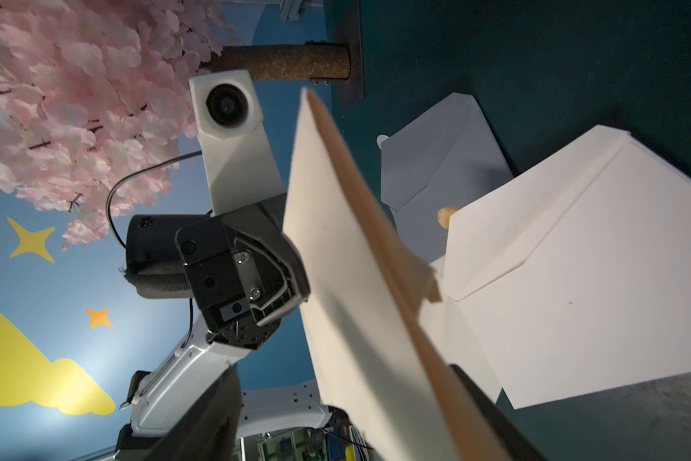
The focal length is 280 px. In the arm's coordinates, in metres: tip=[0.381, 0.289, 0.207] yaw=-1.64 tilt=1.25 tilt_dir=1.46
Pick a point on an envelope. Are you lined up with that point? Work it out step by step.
Envelope: pixel (587, 265)
Where the gripper would land if it went straight down: (677, 280)
Error right in the picture ≈ -0.040 m
Error up in the picture ≈ -0.013 m, ignoring height (the point only appears above the landing spot because of the viewpoint)
Picture right, in the arm's axes = (cos(yaw), sin(yaw)) = (cos(-1.64), sin(-1.64)) = (-0.069, -0.998)
Picture up, in the arm's axes = (-sin(yaw), cos(yaw)) = (0.998, -0.069)
Move = error right × picture right + error up × picture up = -0.040 × (-0.069, -0.998) + (-0.013) × (0.998, -0.069) = (-0.010, 0.041) m
Goal = tip + move = (0.381, 0.289) + (-0.010, 0.041) = (0.371, 0.330) m
Length of the move = √((-0.010)² + 0.041²) = 0.042 m
Lined up (within 0.02 m)? 0.042 ≥ 0.02, so no
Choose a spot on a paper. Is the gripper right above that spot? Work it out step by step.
Paper: pixel (443, 159)
Where the gripper would land if it went straight down: (677, 280)
Error right in the picture ≈ -0.202 m
Error up in the picture ≈ 0.025 m
Picture right, in the arm's axes = (cos(yaw), sin(yaw)) = (cos(-1.64), sin(-1.64)) = (-0.069, -0.998)
Picture up, in the arm's axes = (-sin(yaw), cos(yaw)) = (0.998, -0.069)
Move = error right × picture right + error up × picture up = -0.202 × (-0.069, -0.998) + 0.025 × (0.998, -0.069) = (0.039, 0.200) m
Goal = tip + move = (0.381, 0.289) + (0.039, 0.200) = (0.420, 0.489) m
Length of the move = √(0.039² + 0.200²) = 0.204 m
Lined up (within 0.02 m)? 0.204 ≥ 0.02, so no
